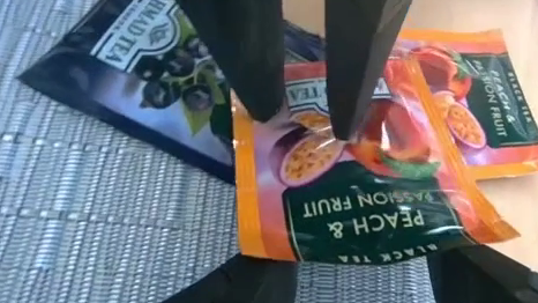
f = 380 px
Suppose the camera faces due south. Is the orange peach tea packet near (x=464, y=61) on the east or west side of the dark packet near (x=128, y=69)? west
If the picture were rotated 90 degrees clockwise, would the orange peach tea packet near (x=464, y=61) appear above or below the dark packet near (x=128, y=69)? below
